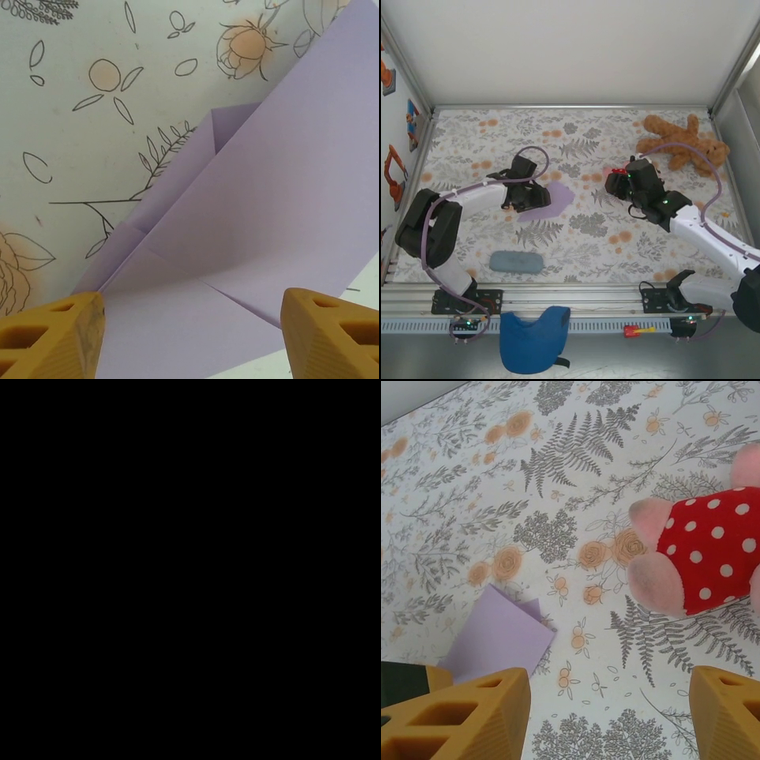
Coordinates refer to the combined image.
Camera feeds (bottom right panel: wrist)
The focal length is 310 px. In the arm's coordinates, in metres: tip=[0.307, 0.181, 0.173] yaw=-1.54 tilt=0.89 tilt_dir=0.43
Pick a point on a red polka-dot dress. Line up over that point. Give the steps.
Red polka-dot dress: at (718, 547)
Where the gripper would land: (704, 680)
Error right in the image ≈ 0.027 m
Error up in the image ≈ 0.076 m
Image right, in the arm's axes = (cos(yaw), sin(yaw)) = (cos(-1.54), sin(-1.54)) = (0.031, -1.000)
Image up, in the arm's axes = (-sin(yaw), cos(yaw)) = (1.000, 0.031)
Move = error right × image right + error up × image up = 0.027 × (0.031, -1.000) + 0.076 × (1.000, 0.031) = (0.077, -0.025) m
New position = tip + move = (0.307, 0.181) + (0.077, -0.025) = (0.384, 0.156) m
Length of the move = √(0.077² + (-0.025)²) = 0.081 m
Lined up before moving (within 0.02 m)? 0.081 ≥ 0.02, so no
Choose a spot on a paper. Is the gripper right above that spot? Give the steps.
Paper: at (501, 633)
Where the gripper would land: (704, 680)
Error right in the image ≈ -0.198 m
Error up in the image ≈ 0.046 m
Image right, in the arm's axes = (cos(yaw), sin(yaw)) = (cos(-1.54), sin(-1.54)) = (0.031, -1.000)
Image up, in the arm's axes = (-sin(yaw), cos(yaw)) = (1.000, 0.031)
Move = error right × image right + error up × image up = -0.198 × (0.031, -1.000) + 0.046 × (1.000, 0.031) = (0.040, 0.199) m
New position = tip + move = (0.307, 0.181) + (0.040, 0.199) = (0.347, 0.380) m
Length of the move = √(0.040² + 0.199²) = 0.203 m
Lined up (within 0.02 m)? 0.203 ≥ 0.02, so no
